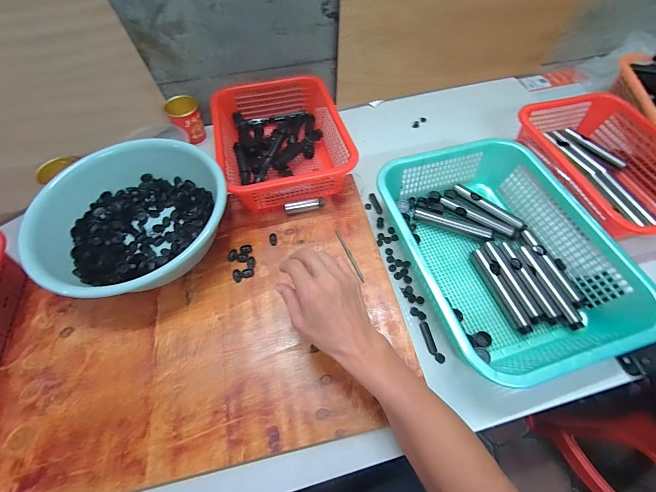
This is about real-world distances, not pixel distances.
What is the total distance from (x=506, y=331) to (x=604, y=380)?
143mm

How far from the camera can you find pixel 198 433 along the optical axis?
0.39m

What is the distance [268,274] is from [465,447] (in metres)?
0.36

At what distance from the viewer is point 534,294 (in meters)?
0.48

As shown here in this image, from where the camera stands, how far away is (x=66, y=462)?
1.227ft

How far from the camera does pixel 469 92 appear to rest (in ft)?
2.61

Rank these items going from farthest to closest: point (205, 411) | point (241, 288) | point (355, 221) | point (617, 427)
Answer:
point (617, 427)
point (355, 221)
point (241, 288)
point (205, 411)

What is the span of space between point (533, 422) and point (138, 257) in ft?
3.99

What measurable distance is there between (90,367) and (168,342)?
4.42 inches

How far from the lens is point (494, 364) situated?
0.44 meters

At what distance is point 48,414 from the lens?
1.315 feet

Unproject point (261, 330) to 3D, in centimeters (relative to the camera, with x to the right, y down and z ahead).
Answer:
(-10.5, 13.2, 46.3)

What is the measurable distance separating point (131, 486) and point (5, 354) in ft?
0.93

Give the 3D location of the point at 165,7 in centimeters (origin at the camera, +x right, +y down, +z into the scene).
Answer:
(-28.9, -42.4, 52.2)

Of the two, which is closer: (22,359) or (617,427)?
(22,359)

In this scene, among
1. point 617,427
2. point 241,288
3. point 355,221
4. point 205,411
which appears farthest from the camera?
point 617,427

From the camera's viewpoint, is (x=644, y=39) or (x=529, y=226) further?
(x=644, y=39)

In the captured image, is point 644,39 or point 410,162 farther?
point 644,39

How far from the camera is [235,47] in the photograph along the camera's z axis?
1.991 feet

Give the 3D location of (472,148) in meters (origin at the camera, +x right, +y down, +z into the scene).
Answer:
(0.271, -0.183, 0.552)

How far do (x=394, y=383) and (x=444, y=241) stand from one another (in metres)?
0.31

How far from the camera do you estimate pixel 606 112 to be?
25.49 inches

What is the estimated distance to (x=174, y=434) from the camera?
15.39 inches
